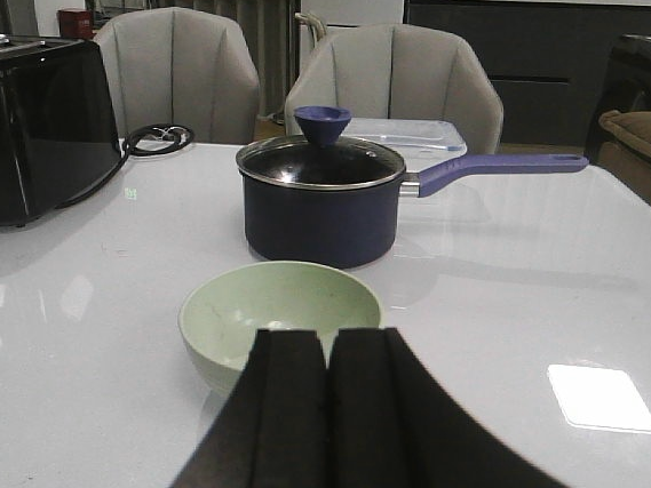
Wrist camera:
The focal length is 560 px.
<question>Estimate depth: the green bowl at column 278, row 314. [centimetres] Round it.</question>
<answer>Approximately 45 cm.</answer>
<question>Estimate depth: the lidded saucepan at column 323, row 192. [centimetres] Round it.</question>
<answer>Approximately 50 cm.</answer>
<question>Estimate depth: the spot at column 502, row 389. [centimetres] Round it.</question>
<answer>Approximately 41 cm.</answer>
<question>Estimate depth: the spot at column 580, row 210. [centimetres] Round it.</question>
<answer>Approximately 71 cm.</answer>
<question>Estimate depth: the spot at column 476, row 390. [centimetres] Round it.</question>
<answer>Approximately 40 cm.</answer>
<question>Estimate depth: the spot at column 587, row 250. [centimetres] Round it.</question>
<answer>Approximately 61 cm.</answer>
